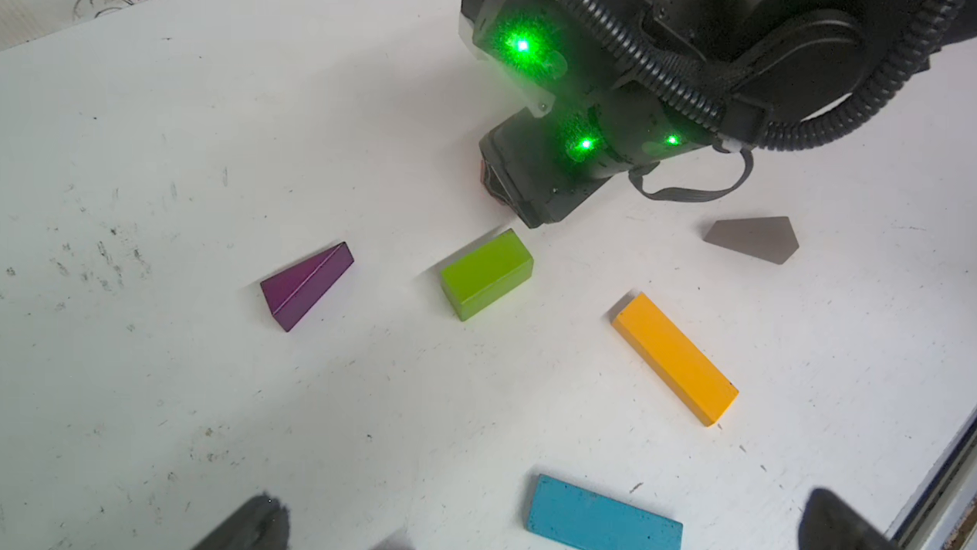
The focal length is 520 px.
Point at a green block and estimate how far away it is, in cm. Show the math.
Location: (492, 267)
Opposite edges: (448, 298), (525, 248)
Size in pixels = sqrt((525 - 448)**2 + (298 - 248)**2) = 92 px
True size ~ 6.3 cm
Depth = focal length * true size / size in pixels = 520 * 6.3 / 92 = 35.6 cm
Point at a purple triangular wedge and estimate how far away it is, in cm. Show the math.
Location: (297, 286)
Opposite edges: (269, 309), (350, 266)
Size in pixels = sqrt((350 - 269)**2 + (309 - 266)**2) = 92 px
True size ~ 5.9 cm
Depth = focal length * true size / size in pixels = 520 * 5.9 / 92 = 33.3 cm
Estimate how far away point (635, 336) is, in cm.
36.5
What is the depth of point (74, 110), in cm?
42.6
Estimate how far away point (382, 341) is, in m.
0.360
